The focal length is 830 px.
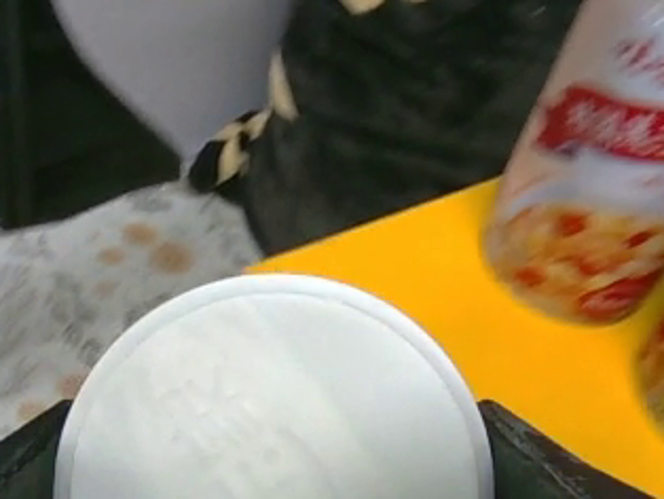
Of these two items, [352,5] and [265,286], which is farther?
[352,5]

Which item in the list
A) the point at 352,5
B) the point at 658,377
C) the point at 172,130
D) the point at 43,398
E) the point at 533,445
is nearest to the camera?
the point at 533,445

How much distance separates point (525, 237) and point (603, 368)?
5.2 cm

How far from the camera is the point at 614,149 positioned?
0.811ft

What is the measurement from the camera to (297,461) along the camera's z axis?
11.8 centimetres

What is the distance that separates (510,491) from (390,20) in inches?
18.69

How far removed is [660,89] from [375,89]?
364 millimetres

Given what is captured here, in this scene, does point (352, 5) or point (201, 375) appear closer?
point (201, 375)

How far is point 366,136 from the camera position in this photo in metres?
0.601

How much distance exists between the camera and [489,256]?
307mm

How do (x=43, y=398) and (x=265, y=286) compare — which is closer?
(x=265, y=286)

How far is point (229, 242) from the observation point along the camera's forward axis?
77.5 centimetres

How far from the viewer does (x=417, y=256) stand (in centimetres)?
30.5

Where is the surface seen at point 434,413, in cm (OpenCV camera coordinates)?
(1.5, 2.4, 12.1)

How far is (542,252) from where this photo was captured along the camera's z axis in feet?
0.924

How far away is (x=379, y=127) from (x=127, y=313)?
26.9cm

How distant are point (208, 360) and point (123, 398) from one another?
0.54 inches

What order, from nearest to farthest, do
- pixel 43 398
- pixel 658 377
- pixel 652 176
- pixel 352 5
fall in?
pixel 652 176 → pixel 658 377 → pixel 352 5 → pixel 43 398

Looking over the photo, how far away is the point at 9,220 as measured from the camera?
27.4 centimetres

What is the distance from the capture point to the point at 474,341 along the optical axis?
0.282m

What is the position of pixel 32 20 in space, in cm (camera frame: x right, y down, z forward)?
(-9.4, -7.2, 26.0)

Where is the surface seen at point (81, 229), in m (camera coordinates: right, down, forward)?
(-0.230, -0.018, 0.751)

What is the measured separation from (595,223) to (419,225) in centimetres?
7.3
